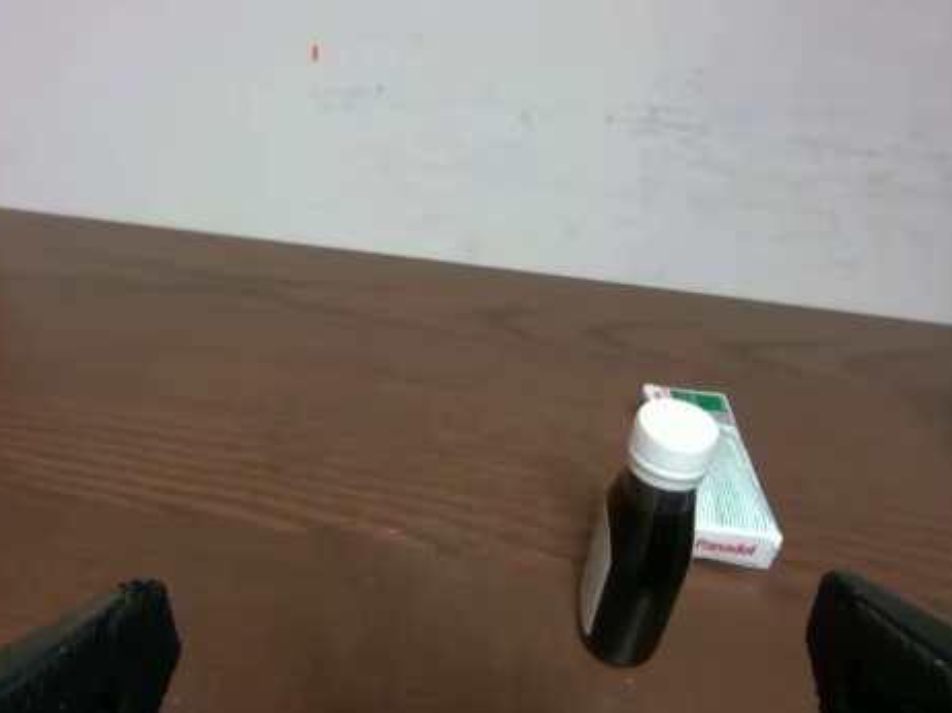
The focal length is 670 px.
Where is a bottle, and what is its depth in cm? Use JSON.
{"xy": [639, 557], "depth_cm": 24.7}
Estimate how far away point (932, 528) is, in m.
0.369
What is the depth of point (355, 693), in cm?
25.8
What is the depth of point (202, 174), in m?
0.605
